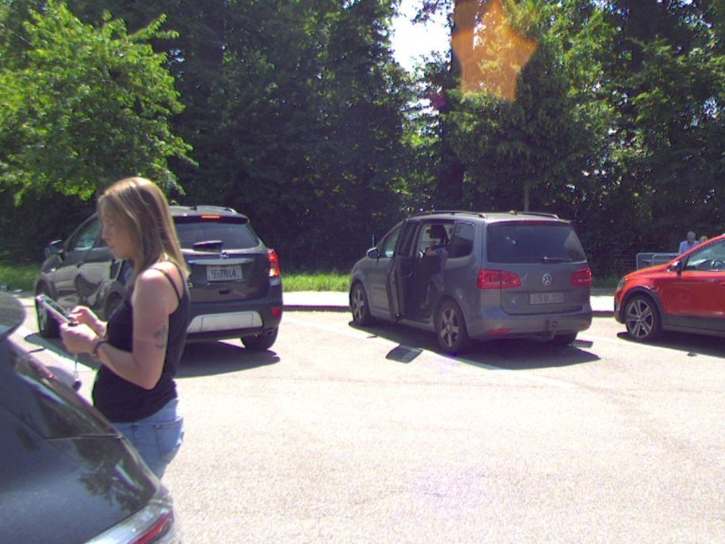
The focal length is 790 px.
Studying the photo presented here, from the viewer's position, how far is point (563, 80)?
17.1 m

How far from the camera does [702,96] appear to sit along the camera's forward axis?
27.0 m

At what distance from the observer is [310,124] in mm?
27010

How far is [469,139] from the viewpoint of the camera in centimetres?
1868

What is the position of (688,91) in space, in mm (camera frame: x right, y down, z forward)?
(10348, -5506, 24010)

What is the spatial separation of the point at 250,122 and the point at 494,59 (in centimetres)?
1111

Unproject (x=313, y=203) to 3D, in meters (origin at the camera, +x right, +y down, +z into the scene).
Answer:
(-1.69, -2.38, 28.40)

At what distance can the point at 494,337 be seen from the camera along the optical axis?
8859mm

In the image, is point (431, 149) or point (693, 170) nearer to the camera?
point (693, 170)

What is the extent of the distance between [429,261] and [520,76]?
844 centimetres

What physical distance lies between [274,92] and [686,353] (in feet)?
71.0

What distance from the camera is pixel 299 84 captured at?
2900 cm

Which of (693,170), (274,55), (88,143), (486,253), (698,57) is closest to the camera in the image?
(486,253)

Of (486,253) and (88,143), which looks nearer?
(486,253)

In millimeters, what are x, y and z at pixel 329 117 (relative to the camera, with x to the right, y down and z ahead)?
(-1123, -5191, 27624)

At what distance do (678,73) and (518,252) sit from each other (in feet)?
59.7

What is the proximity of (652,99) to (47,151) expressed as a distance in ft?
56.5

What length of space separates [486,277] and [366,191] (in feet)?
68.7

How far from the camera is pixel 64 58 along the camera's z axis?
1870 cm

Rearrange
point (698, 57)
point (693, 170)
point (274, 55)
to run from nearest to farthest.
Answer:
point (693, 170) < point (698, 57) < point (274, 55)

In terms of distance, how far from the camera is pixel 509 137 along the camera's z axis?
58.4 ft

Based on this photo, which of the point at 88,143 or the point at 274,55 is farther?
the point at 274,55

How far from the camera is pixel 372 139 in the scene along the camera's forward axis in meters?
27.6
